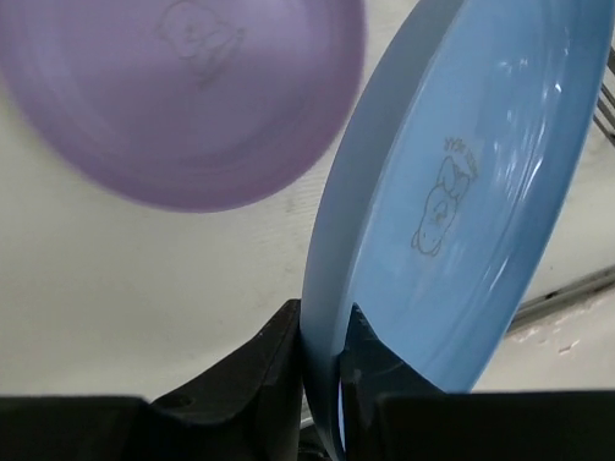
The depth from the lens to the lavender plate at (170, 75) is 11.2in.
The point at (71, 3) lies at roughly 10.2in from the camera.
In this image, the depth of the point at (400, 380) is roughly 3.2in.
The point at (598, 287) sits 20.1in from the camera.
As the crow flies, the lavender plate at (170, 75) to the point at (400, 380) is 9.9in.
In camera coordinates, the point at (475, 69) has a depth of 6.2in.
